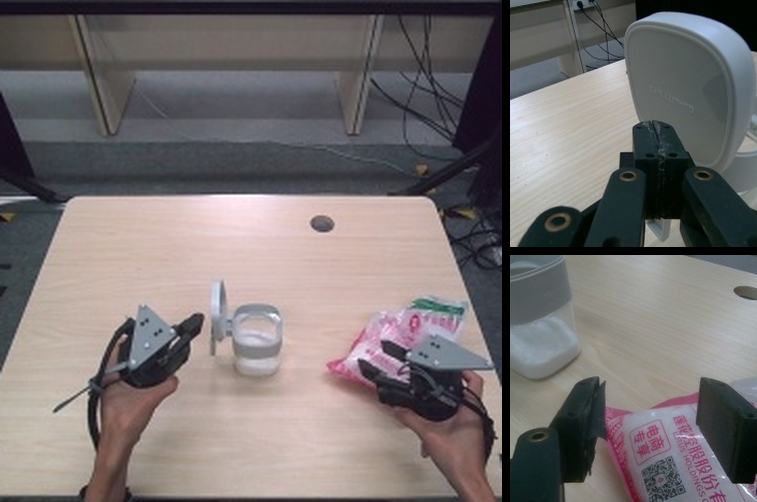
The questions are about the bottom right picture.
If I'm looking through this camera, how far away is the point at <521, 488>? The depth is 4.8 cm.
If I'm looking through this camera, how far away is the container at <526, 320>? The depth is 18.3 cm.
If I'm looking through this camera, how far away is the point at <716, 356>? The depth is 26.8 cm.
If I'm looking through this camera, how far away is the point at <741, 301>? The depth is 35.8 cm.
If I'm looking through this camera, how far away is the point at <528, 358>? The depth is 21.6 cm.
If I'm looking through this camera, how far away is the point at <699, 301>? The depth is 35.5 cm.
